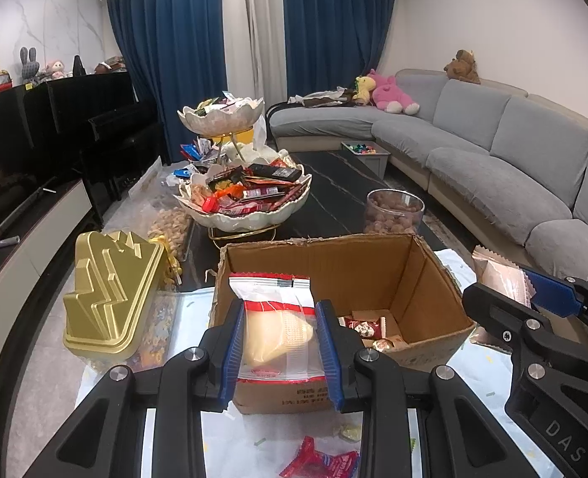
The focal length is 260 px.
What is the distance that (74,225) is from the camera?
1.083 meters

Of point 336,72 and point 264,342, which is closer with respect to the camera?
point 264,342

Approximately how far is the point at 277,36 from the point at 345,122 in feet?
4.076

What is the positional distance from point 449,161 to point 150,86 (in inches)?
100.81

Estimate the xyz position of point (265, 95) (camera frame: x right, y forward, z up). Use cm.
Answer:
(-26.7, 224.9, 141.6)

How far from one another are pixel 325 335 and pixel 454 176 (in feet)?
3.879

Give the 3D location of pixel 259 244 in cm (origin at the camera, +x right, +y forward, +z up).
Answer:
(-3.9, 28.4, -0.7)

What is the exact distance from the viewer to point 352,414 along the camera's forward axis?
252 mm

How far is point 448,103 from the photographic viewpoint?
1.553 meters

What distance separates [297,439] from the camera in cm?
23.0

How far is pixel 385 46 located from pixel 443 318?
3021mm

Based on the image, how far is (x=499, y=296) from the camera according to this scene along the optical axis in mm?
87

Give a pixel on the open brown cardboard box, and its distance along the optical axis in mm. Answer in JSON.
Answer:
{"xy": [338, 262], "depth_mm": 307}

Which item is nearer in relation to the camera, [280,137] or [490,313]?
[490,313]

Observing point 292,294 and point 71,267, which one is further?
point 71,267

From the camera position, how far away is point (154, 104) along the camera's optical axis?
6.683 ft

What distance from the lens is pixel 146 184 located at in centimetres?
46.1

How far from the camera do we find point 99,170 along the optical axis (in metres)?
1.342
